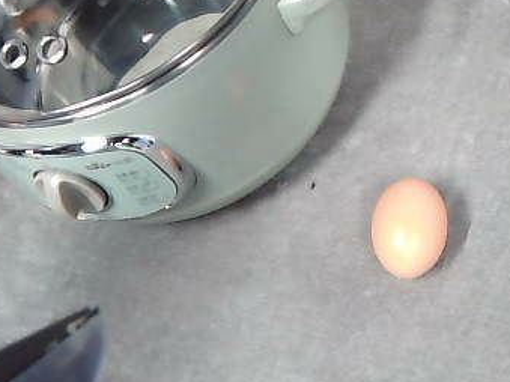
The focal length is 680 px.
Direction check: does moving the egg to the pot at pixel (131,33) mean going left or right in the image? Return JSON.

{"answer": "left"}

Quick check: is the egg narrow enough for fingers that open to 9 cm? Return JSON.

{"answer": true}

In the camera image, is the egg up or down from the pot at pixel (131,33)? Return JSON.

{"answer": "down"}

